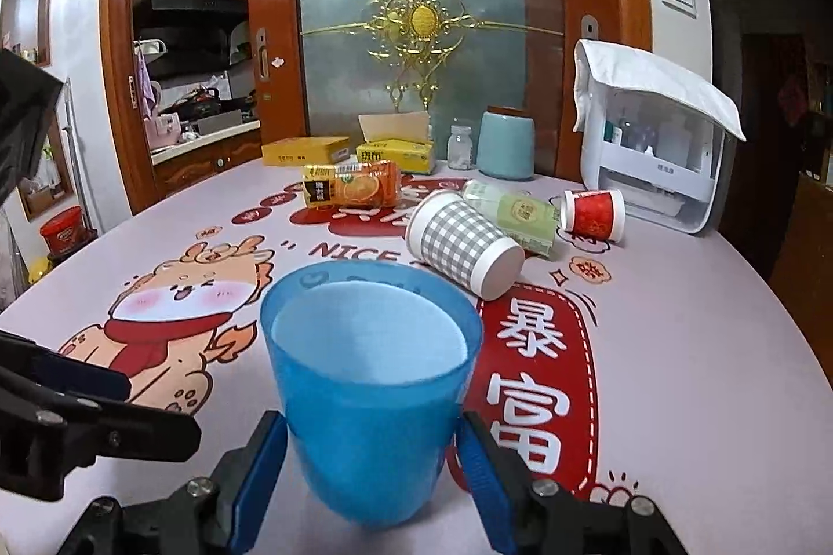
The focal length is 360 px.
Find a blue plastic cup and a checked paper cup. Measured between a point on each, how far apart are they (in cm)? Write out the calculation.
Blue plastic cup: at (370, 390), depth ≈ 8.8 cm
Checked paper cup: at (463, 248), depth ≈ 26.6 cm
Offset in the image plane ≈ 10.5 cm
Depth offset = 26.6 - 8.8 = 17.8 cm
Total distance = sqrt(offset in the image plane^2 + depth offset^2) = sqrt(10.5^2 + 17.8^2) = 20.7 cm
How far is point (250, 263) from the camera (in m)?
0.356
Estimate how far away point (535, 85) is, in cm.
56.7
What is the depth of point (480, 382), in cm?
21.7
